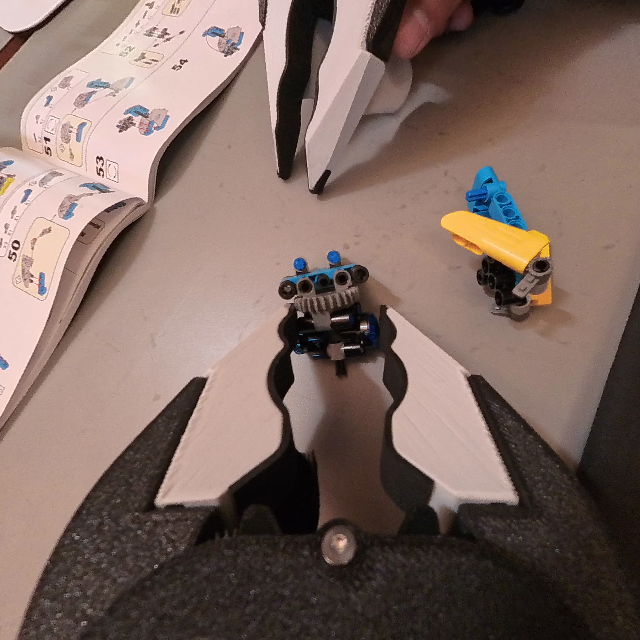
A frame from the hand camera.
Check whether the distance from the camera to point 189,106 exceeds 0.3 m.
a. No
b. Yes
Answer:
a. No
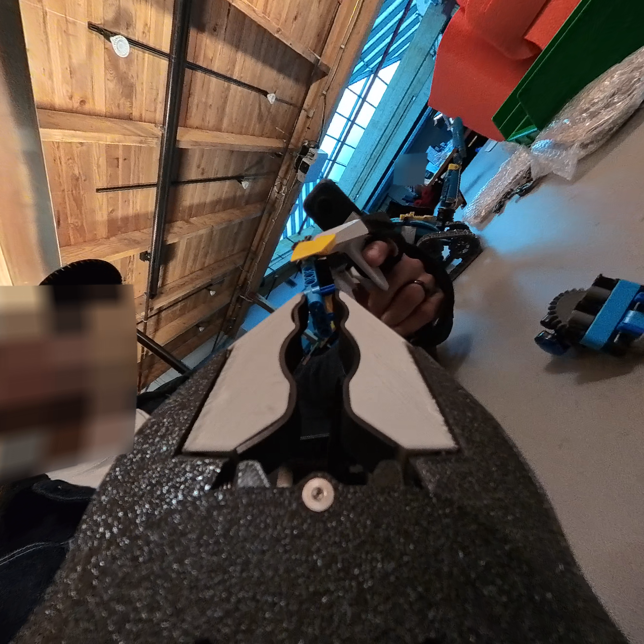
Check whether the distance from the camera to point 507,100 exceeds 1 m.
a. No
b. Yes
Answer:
a. No
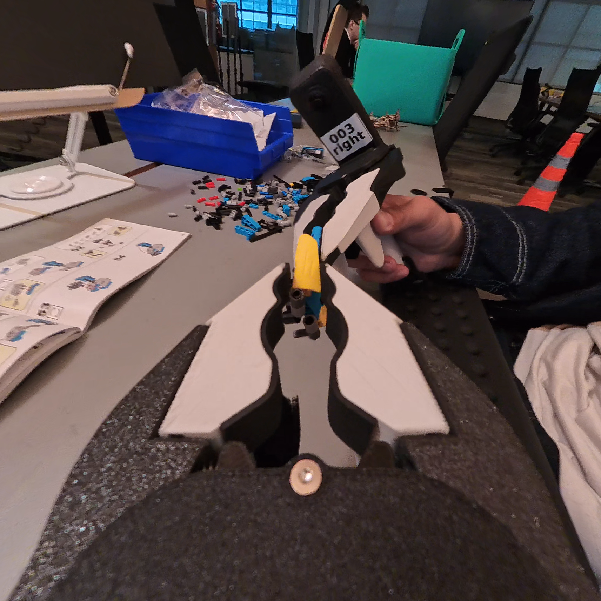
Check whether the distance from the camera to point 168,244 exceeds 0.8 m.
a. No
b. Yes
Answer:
a. No
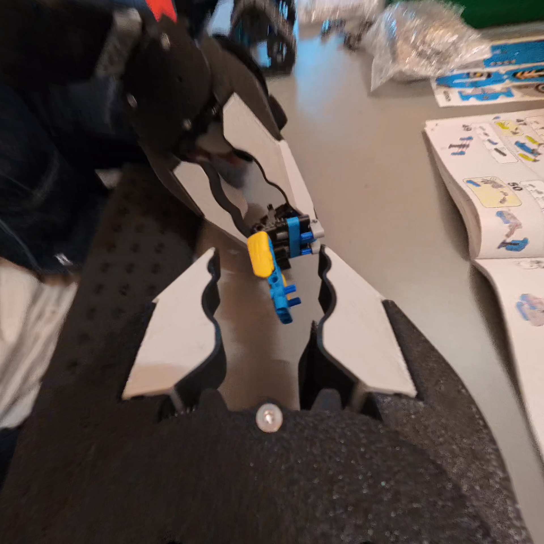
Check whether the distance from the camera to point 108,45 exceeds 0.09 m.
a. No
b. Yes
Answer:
b. Yes
